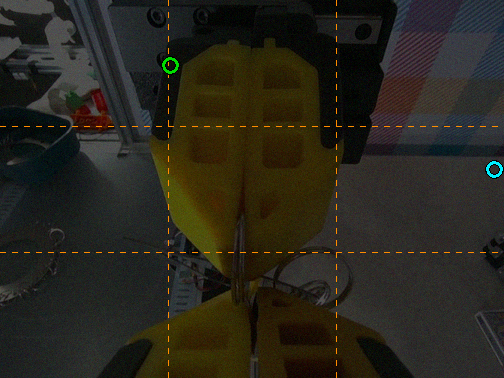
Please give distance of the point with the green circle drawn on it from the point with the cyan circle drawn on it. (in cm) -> 82.0 centimetres
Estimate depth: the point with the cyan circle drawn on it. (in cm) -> 68.0 centimetres
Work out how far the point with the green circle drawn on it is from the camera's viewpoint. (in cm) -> 9.0 centimetres
